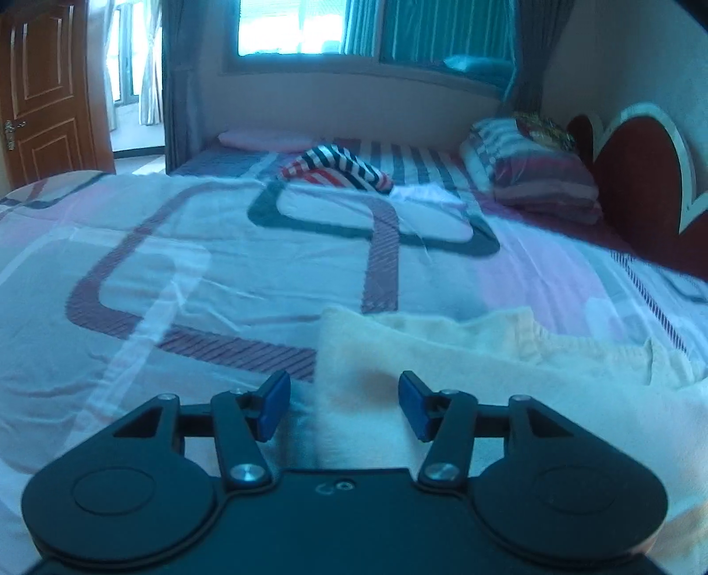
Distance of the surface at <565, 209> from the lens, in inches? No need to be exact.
Approximately 40 in.
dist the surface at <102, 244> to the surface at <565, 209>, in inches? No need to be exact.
Close to 53 in.
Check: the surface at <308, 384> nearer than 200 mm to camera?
Yes
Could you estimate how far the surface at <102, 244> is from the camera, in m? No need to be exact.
Maybe 0.25 m.
